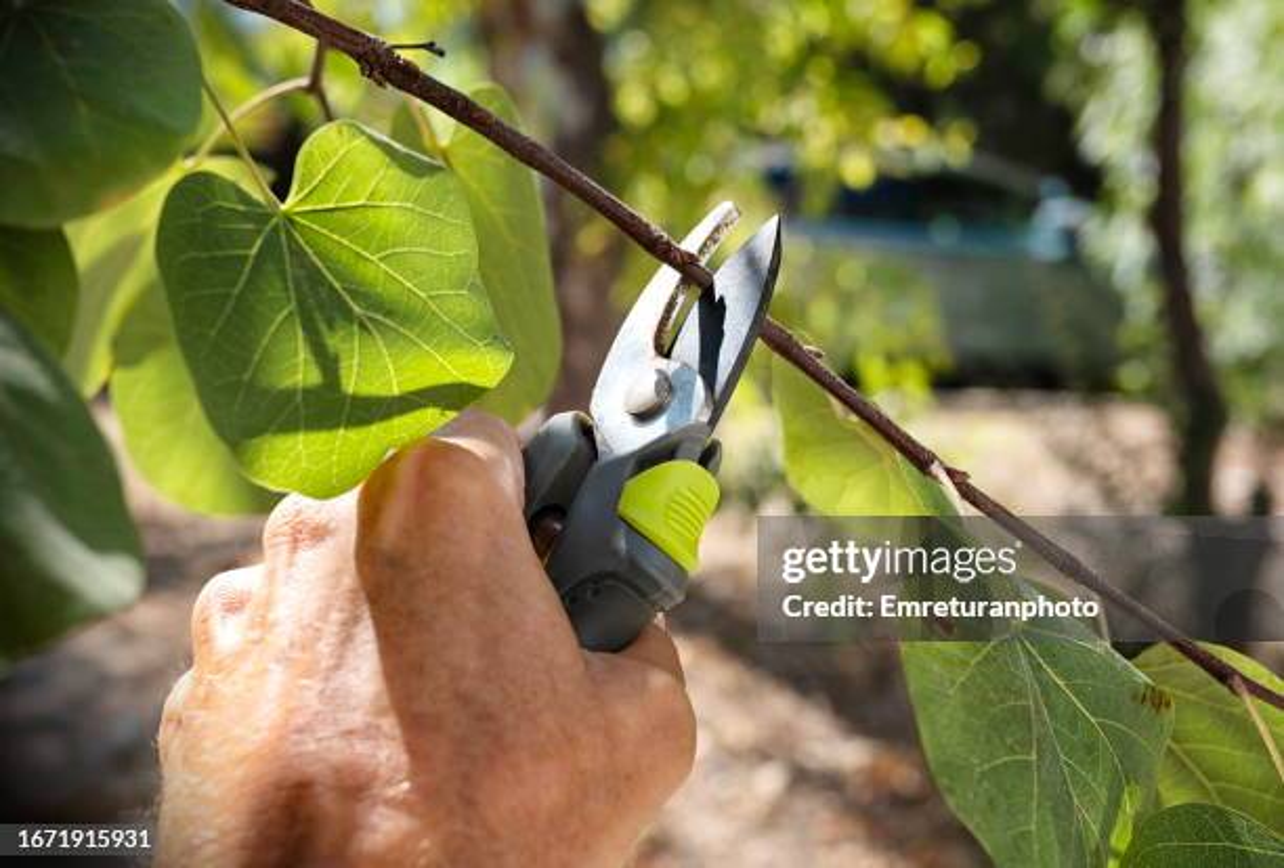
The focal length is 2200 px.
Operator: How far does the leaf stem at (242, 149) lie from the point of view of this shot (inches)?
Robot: 24.1
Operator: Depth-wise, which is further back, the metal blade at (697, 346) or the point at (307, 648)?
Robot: metal blade at (697, 346)
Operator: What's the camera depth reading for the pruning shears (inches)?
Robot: 24.2
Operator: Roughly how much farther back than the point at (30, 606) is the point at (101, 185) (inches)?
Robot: 5.2
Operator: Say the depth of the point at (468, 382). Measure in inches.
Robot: 21.6
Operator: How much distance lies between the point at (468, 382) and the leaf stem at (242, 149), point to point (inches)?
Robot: 4.5
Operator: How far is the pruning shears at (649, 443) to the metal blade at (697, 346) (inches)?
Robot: 1.5
